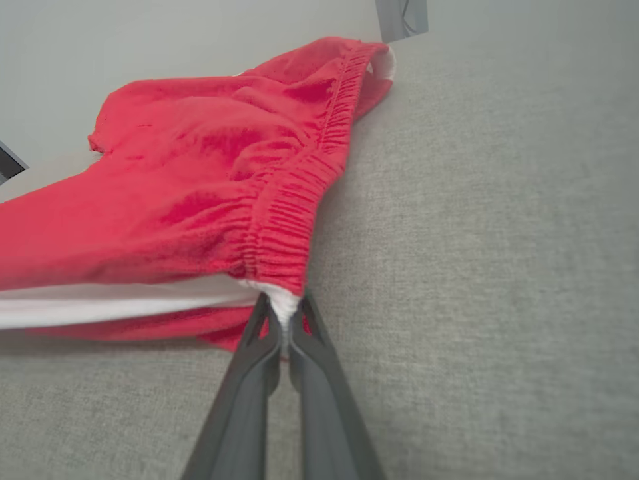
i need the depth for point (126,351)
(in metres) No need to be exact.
around 0.13 m
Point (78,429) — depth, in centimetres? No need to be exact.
around 11 cm
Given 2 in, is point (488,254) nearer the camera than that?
no
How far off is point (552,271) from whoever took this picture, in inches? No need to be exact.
around 4 in
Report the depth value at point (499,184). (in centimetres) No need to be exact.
around 13 cm
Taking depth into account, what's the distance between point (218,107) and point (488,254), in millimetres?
around 171 mm
